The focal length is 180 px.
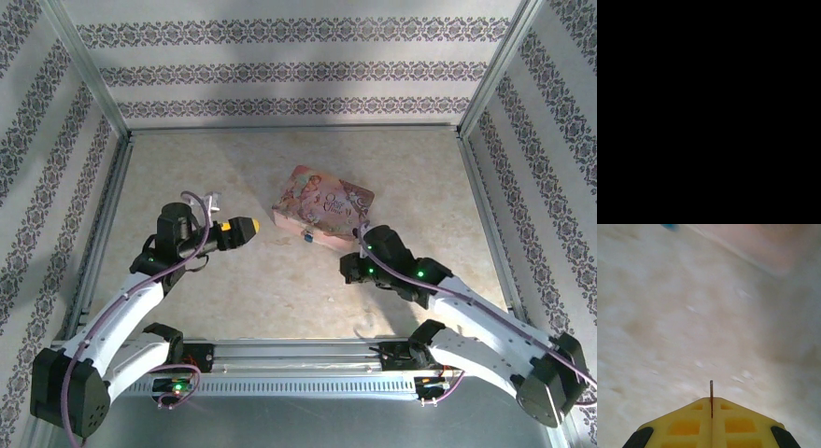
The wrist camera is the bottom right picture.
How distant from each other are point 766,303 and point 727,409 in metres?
0.11

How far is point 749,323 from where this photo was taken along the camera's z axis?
0.533 feet

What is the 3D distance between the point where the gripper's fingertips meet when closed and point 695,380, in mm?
92

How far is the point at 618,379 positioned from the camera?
22.2cm

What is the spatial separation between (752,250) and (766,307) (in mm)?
53

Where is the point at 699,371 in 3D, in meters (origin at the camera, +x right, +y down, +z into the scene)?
(-0.009, 0.035, 0.181)

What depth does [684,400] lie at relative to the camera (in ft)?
0.62

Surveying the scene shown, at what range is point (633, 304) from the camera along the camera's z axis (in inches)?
8.38

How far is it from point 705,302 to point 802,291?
85 millimetres

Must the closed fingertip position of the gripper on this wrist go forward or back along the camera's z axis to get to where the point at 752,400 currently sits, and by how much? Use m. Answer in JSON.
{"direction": "forward", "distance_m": 0.069}

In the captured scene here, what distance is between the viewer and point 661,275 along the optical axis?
7.78 inches

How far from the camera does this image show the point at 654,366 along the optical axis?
20.2 cm

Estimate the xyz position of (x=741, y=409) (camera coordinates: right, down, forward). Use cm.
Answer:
(1.4, 3.1, 7.6)

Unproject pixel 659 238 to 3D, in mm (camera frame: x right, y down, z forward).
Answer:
(-54, -106, 198)

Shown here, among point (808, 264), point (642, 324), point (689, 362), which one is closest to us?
point (808, 264)

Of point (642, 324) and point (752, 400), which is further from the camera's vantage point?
point (642, 324)

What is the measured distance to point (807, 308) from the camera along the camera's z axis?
5.71 inches

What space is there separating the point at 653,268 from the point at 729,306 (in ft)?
0.32

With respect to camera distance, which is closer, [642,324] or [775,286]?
[775,286]

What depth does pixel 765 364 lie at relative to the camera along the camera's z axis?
158 millimetres

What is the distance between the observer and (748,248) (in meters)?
0.16

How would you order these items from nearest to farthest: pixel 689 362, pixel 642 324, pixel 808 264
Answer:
pixel 808 264 < pixel 689 362 < pixel 642 324

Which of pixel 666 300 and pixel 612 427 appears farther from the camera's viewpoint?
pixel 612 427

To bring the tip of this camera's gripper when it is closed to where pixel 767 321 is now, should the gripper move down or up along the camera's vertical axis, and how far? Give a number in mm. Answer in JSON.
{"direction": "up", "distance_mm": 49}

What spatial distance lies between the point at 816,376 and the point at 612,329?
0.733 ft

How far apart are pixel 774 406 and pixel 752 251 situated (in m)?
0.14

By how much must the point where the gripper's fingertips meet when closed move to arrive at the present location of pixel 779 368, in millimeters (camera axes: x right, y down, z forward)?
(58, -9, 60)
